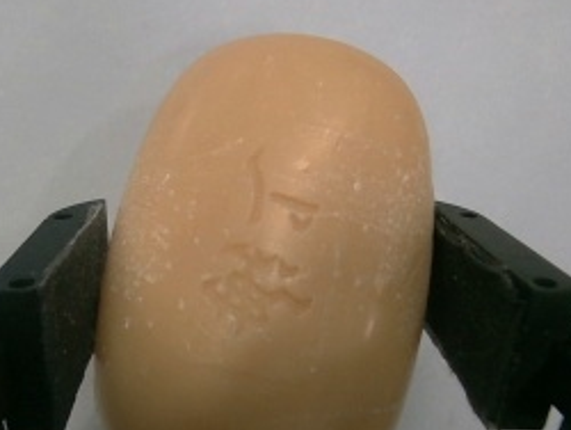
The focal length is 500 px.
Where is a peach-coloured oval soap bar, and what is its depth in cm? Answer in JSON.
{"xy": [263, 298], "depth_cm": 7.6}
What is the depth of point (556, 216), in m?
0.137
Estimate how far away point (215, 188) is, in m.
0.082
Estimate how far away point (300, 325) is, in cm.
7.5
